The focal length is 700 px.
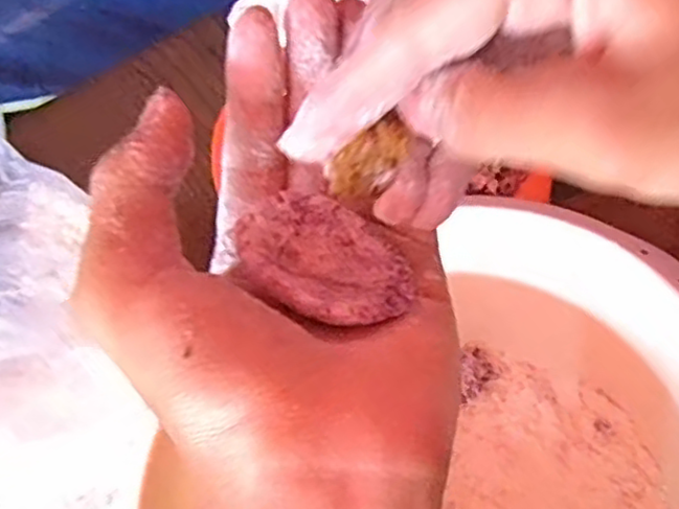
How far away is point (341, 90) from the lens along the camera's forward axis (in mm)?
169

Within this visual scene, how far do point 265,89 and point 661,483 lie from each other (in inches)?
9.68

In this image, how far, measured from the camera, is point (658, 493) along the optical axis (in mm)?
296

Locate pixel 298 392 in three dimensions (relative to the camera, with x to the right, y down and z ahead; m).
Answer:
(-0.007, 0.030, 0.156)

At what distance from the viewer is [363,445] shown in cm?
15.2

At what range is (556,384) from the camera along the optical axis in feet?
1.168

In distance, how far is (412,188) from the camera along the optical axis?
0.621 ft

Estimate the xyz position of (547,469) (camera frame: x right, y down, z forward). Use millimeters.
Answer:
(106, 110, 336)

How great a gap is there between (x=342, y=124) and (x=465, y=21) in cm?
3.9

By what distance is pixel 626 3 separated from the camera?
0.138 m

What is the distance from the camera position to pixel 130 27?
73.5cm

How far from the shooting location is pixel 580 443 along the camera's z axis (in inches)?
13.28

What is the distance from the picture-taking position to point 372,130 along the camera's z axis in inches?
7.07

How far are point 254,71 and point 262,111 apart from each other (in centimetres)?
1.1

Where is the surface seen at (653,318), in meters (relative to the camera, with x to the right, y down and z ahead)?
(0.140, 0.028, 0.286)
